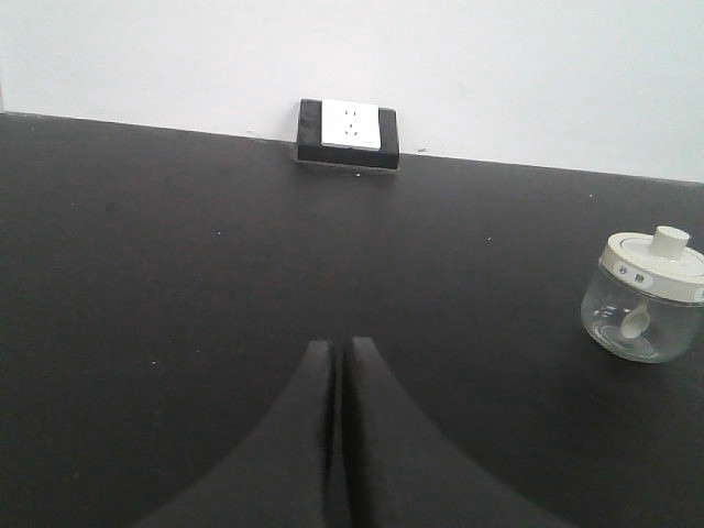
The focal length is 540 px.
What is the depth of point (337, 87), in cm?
83.5
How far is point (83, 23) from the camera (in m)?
0.732
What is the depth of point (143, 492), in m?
0.259
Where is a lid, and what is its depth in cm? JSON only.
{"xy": [656, 263], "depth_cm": 40.0}
